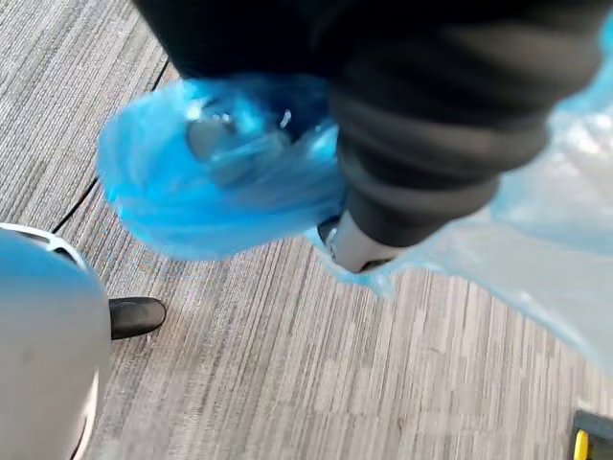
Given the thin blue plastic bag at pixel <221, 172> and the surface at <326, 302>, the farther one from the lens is the surface at <326, 302>.
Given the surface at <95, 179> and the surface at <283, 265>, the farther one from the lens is the surface at <283, 265>.
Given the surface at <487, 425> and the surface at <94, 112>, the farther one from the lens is the surface at <487, 425>.
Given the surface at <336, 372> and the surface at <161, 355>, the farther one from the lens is the surface at <336, 372>.
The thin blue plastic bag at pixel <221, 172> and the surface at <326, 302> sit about 65.9 centimetres from each other.
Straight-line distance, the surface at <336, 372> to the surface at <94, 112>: 74.4 centimetres.
